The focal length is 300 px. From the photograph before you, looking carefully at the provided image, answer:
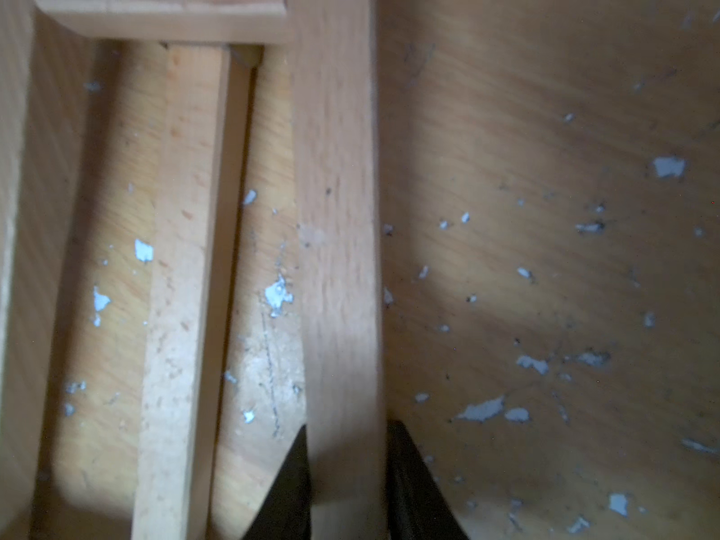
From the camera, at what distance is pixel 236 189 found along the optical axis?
0.303ft

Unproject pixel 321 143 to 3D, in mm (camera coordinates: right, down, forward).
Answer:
(-10, -29, 73)

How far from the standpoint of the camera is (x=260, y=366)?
0.331ft

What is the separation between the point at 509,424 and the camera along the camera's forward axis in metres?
0.10

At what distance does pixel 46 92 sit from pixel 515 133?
0.438 ft

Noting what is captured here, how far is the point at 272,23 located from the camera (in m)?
0.07

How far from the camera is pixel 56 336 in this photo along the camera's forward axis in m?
0.10

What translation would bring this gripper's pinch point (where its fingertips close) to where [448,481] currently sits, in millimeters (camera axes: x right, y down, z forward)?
(29, 12, 4)

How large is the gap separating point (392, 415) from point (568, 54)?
0.11m

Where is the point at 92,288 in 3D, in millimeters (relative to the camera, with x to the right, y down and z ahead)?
(-97, 6, 103)

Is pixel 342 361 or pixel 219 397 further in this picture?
pixel 219 397

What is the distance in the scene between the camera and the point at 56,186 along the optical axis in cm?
8.6

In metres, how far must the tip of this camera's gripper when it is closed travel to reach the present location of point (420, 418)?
0.02

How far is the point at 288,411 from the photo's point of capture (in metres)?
0.10

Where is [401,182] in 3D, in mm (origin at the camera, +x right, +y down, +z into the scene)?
(13, -25, 94)

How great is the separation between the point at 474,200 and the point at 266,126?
68mm

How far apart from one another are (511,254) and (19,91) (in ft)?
0.47

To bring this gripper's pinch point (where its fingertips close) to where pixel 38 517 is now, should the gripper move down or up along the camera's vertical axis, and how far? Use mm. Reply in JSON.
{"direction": "down", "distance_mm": 39}

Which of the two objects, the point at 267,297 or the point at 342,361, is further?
the point at 267,297

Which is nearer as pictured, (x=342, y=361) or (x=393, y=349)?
(x=342, y=361)

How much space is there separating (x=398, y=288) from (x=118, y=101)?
0.11 metres

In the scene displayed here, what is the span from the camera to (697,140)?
0.09 metres

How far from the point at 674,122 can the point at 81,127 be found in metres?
0.17

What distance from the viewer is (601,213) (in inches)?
3.57

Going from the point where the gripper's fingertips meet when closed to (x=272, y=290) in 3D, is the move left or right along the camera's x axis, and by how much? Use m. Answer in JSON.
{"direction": "left", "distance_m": 0.028}
